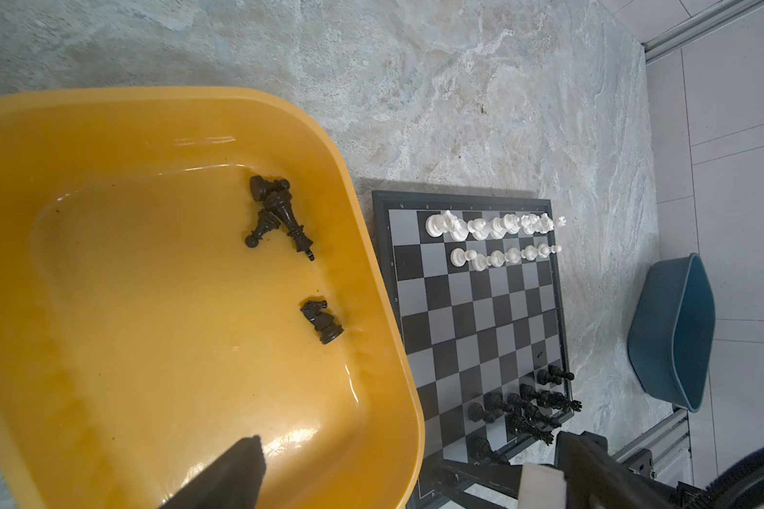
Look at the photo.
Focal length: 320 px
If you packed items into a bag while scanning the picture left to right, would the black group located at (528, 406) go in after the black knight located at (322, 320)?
Yes

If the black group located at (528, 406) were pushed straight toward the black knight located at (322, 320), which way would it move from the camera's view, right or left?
Left

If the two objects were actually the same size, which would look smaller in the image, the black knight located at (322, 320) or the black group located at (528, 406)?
The black group

